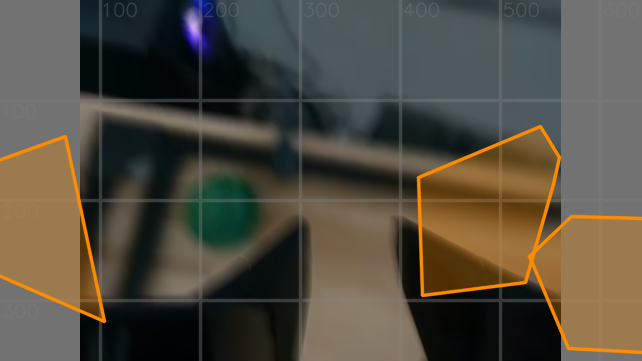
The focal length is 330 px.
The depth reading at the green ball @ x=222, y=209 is 0.255 m.
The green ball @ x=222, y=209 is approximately 0.054 m in width.
